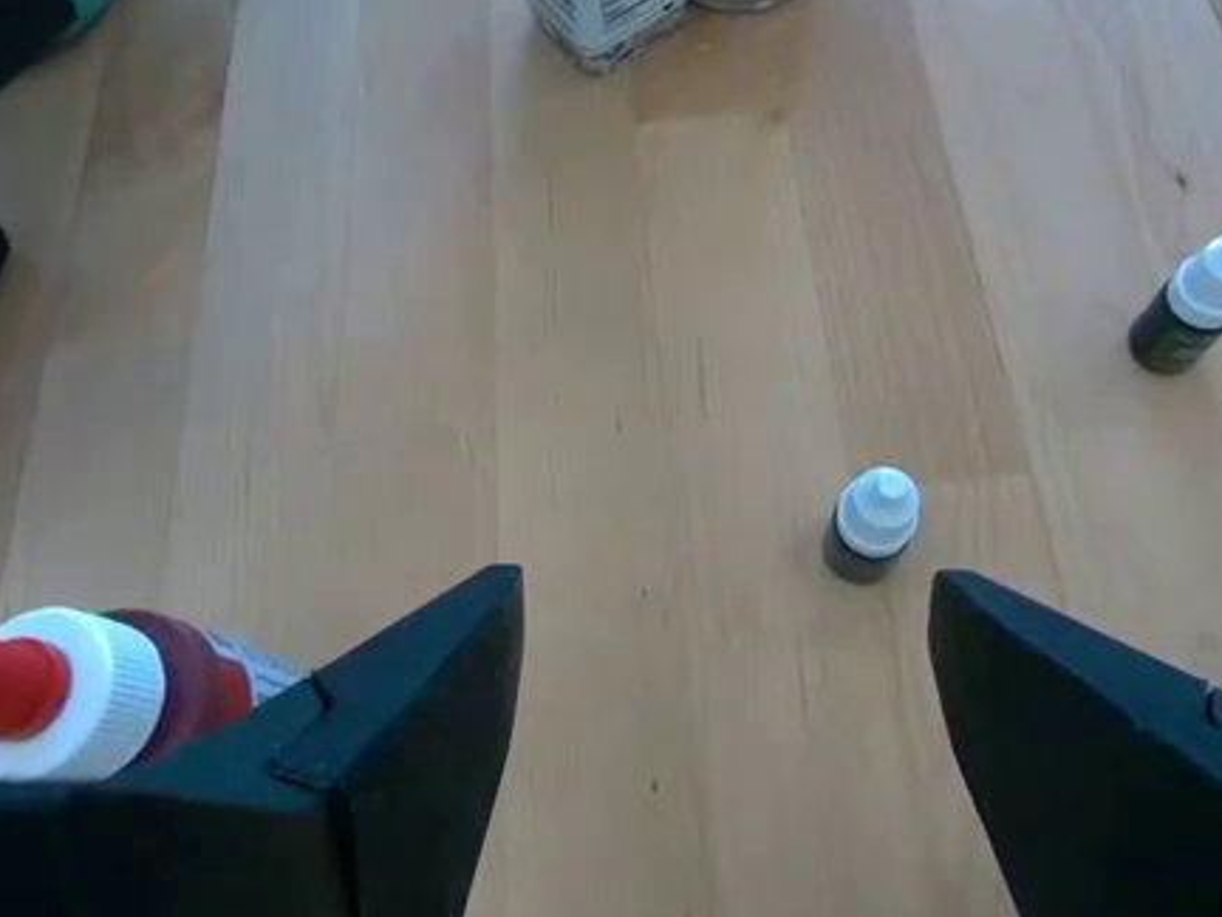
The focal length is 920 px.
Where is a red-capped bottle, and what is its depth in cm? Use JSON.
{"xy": [69, 694], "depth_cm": 14.0}
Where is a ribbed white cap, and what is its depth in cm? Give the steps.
Pixel: (878, 505)
Opposite edges: (835, 512), (917, 512)
Size in pixels = 917 − 835 = 82 px
Real size ≈ 1.8 cm
Depth = focal length × real size / size in pixels = 920 × 1.8 / 82 = 20.2 cm
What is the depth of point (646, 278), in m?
0.272
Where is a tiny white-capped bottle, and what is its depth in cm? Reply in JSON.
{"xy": [1212, 287], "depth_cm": 21.5}
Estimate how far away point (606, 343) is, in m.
0.265
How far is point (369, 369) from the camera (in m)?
0.268
